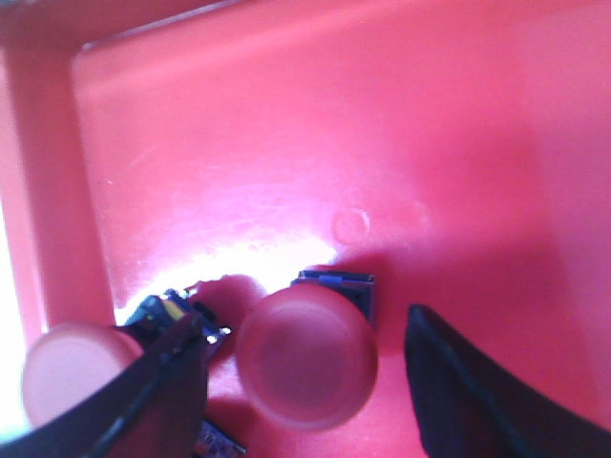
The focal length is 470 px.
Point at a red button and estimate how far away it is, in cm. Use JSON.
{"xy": [307, 355], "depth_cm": 12.1}
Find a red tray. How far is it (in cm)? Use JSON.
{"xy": [286, 142], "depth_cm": 20.3}
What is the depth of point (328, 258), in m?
0.198
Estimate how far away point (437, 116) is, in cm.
19.2
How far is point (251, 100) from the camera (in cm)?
20.6
